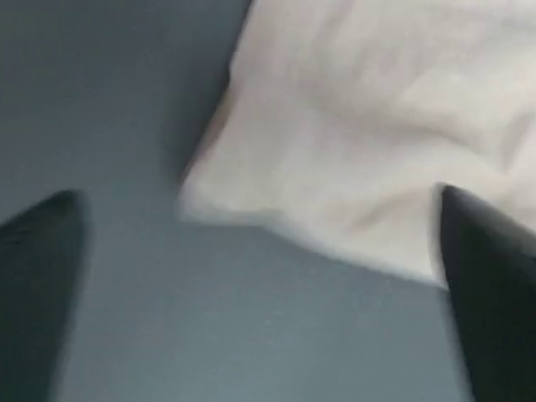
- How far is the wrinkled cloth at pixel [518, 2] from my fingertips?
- about 13.4 cm
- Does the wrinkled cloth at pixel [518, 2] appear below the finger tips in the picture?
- no
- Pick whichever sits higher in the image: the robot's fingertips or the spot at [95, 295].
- the robot's fingertips
